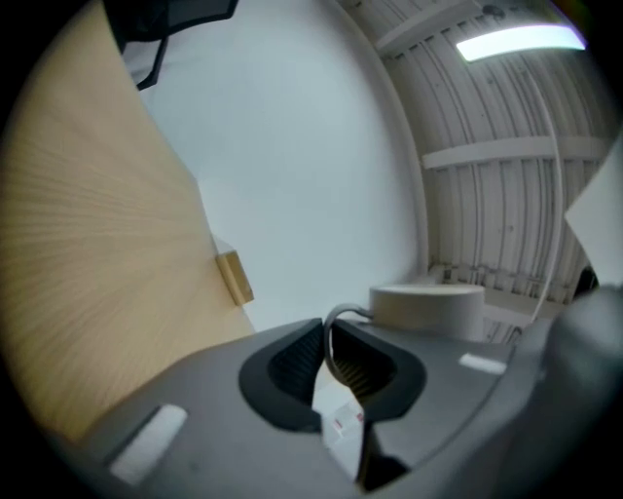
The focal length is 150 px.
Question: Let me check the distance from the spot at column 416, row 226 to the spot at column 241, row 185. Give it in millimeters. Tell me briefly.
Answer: Somewhere around 1605 mm.

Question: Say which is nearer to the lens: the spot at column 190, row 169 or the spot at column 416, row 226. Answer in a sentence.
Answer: The spot at column 190, row 169 is in front.

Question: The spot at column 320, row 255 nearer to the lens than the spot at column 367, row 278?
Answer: Yes.

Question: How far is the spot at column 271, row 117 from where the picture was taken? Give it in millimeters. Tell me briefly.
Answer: Approximately 607 mm.

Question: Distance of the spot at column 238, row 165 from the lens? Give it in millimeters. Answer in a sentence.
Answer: It's roughly 579 mm from the lens.

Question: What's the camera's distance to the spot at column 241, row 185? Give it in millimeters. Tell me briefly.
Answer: Around 600 mm.

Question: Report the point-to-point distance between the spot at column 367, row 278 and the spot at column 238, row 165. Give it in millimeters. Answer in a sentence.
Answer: It's about 1090 mm.

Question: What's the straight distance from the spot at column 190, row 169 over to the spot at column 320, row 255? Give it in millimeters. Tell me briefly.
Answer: roughly 789 mm

